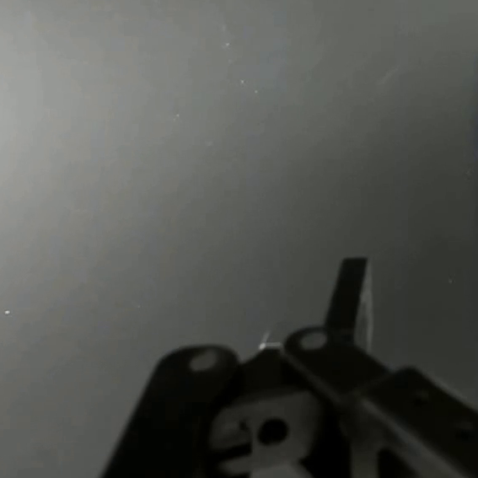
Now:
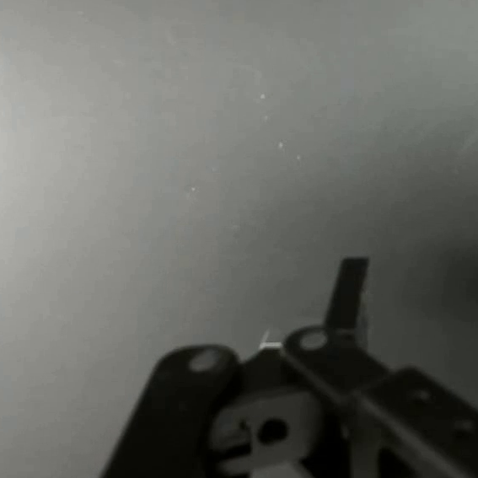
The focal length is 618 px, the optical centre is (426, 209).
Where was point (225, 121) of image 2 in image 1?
[199, 63]
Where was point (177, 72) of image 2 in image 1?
[162, 25]
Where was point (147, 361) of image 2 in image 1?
[149, 243]
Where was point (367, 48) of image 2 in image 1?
[305, 7]
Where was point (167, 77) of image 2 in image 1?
[154, 29]
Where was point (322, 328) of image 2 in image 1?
on the gripper
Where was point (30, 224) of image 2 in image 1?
[56, 141]
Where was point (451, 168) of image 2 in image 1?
[371, 99]
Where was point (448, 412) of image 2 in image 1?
on the gripper
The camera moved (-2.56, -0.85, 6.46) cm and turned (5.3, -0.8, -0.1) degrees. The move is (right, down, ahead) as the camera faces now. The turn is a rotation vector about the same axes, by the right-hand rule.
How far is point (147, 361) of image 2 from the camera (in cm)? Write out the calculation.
Match in image 1: (149, 243)
Lens distortion: small
Without the rotation = (149, 243) rotated by (-5.3, 0.8, 0.1) degrees = (157, 300)
Disparity in y = 300 − 361 = -61 px
Pixels from centre = 300 − 209 = 91 px
Depth = (focal length × move down − pixels from centre × move ahead) / disparity = (618 × (-0.85) − 91 × 6.46) / (-61) = (-525.3 − 587.86) / (-61) = -1113.16 / (-61) = 18.2 cm
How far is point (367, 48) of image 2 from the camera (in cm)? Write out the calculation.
Match in image 1: (305, 7)
Lens distortion: small
Without the rotation = (305, 7) rotated by (-5.3, 0.8, 0.1) degrees = (317, 69)
Disparity in x = 317 − 367 = -50 px
Pixels from centre = 317 − 426 = -109 px
Depth = (focal length × move right − pixels from centre × move ahead) / disparity = (618 × (-2.56) − (-109) × 6.46) / (-50) = (-1582.08 − (-704.14)) / (-50) = -877.94 / (-50) = 17.6 cm
